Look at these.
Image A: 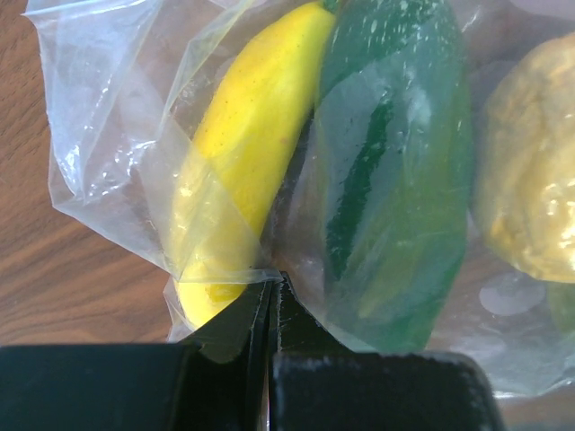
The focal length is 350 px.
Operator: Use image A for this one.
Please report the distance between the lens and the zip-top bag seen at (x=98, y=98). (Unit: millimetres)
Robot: about 138mm
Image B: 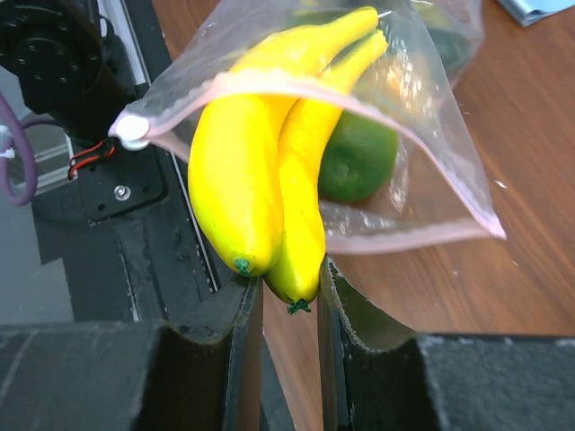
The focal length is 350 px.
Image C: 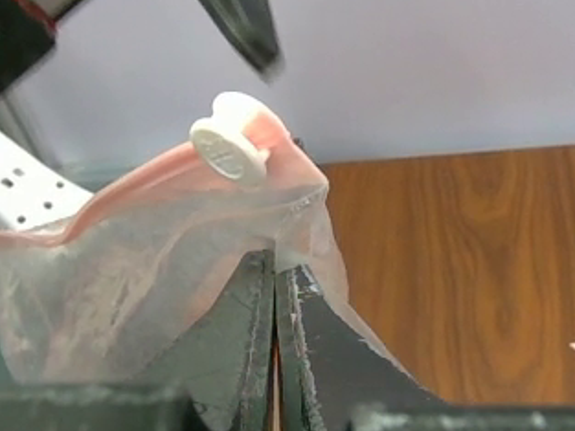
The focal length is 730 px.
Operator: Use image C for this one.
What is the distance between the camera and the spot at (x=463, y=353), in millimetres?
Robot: about 512mm
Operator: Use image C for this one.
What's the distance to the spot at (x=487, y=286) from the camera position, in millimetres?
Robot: about 549mm
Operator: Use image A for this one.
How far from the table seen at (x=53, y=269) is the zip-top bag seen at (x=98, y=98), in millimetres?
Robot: about 113mm
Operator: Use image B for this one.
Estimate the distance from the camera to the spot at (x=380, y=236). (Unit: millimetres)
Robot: about 285mm
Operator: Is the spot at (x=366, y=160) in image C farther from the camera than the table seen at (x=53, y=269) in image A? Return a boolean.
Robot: true
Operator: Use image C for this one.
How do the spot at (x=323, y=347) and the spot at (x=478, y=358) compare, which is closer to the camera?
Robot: the spot at (x=323, y=347)
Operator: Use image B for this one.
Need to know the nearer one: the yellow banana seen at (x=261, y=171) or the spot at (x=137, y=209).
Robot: the yellow banana seen at (x=261, y=171)
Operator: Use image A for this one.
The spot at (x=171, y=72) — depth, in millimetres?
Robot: about 129mm
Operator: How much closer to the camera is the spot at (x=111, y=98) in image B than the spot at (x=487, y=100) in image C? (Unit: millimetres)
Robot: 381mm
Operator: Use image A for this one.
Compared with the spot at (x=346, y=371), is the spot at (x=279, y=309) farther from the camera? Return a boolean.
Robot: true
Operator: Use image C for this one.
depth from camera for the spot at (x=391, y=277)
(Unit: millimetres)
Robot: about 583mm
